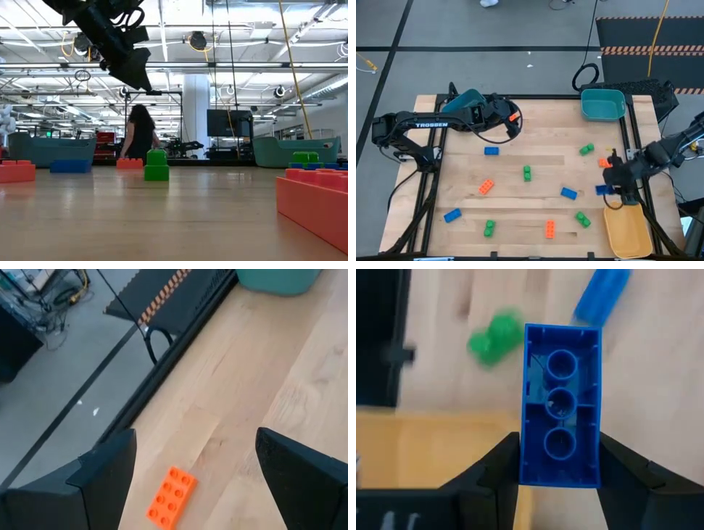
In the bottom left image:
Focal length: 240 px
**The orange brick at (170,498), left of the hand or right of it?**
Left!

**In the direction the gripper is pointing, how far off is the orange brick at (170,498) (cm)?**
Looks like 11.3 centimetres.

